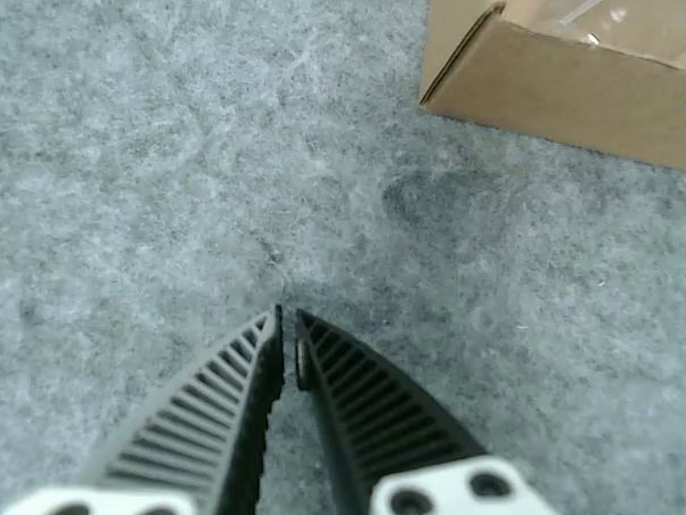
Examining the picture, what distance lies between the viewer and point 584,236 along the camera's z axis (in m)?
0.167

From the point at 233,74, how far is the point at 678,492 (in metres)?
0.187

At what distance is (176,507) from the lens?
0.070 m

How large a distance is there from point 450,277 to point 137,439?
0.102 metres

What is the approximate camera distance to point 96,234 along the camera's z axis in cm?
14.8

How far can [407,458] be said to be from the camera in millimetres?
83

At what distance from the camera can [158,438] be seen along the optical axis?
0.086m

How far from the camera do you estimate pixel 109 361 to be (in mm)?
141

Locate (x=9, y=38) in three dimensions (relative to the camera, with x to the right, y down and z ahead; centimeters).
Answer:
(-10.1, -6.6, 15.7)

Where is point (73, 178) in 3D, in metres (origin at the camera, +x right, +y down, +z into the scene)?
(-0.078, -0.023, 0.150)

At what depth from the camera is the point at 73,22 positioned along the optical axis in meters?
0.160

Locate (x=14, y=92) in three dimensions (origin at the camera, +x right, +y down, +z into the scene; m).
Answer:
(-0.097, -0.049, 0.153)

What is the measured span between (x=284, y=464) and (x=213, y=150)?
0.094 meters

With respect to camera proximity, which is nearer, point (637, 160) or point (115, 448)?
point (115, 448)

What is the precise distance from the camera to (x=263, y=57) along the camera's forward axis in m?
0.166

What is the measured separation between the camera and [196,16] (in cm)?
16.4

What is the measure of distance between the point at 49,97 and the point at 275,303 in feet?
0.298

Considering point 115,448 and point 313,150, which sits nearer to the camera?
point 115,448

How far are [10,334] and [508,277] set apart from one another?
0.473 ft
